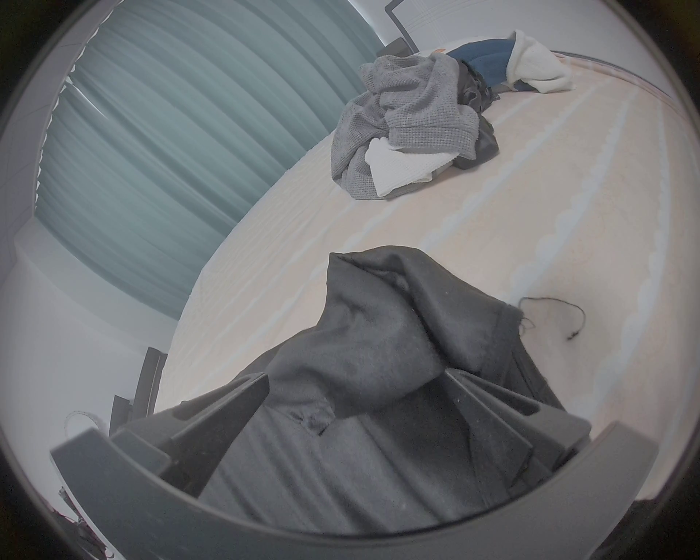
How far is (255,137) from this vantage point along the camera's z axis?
3.242ft

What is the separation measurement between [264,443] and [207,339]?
1.134 feet

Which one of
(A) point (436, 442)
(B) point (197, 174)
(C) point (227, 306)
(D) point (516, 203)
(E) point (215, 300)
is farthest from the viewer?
(B) point (197, 174)

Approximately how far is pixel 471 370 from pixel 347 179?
10.71 inches

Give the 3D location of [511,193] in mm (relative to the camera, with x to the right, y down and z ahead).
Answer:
(139, -75, 121)

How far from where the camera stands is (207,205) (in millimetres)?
1185

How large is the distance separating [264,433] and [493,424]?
0.190 meters

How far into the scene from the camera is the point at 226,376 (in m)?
0.238

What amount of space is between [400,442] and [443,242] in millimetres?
144

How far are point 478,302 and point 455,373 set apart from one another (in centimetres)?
4.1

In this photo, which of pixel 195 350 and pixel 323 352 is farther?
pixel 195 350

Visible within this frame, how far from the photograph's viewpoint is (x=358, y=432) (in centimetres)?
10.3

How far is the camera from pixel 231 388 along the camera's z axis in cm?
6.6

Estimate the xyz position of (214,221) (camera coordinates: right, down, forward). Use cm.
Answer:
(-108.1, -47.3, 128.6)

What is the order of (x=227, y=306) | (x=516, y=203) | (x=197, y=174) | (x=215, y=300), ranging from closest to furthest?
1. (x=516, y=203)
2. (x=227, y=306)
3. (x=215, y=300)
4. (x=197, y=174)

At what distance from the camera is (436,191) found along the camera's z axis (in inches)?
6.89

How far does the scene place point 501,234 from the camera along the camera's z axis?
11.4cm

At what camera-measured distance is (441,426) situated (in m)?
0.080

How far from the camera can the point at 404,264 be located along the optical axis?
0.116 metres

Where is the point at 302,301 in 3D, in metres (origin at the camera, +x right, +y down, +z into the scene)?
(-0.054, 0.024, 0.213)

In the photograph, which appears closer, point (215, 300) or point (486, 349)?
point (486, 349)

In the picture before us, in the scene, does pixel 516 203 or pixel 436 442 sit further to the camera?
pixel 516 203

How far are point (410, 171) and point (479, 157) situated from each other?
0.078m
